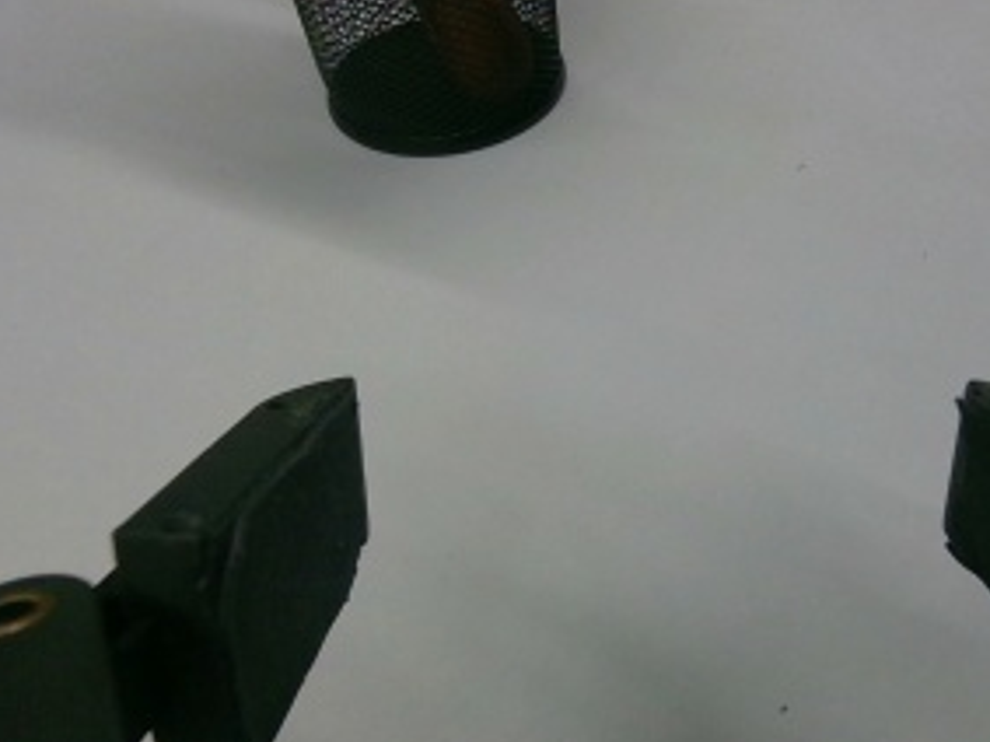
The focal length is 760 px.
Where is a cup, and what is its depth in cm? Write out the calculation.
Position in the image: (428, 50)
Edge pixels: (313, 56), (561, 56)
Apparent span = 561 - 313 = 248 px
Physical span ≈ 7.8 cm
Depth = focal length · physical span / apparent span = 760 · 7.8 / 248 = 23.9 cm
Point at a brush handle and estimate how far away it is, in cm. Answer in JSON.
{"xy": [463, 15], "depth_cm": 21.8}
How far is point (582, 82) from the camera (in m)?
0.268
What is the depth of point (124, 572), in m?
0.062
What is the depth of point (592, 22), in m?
0.295
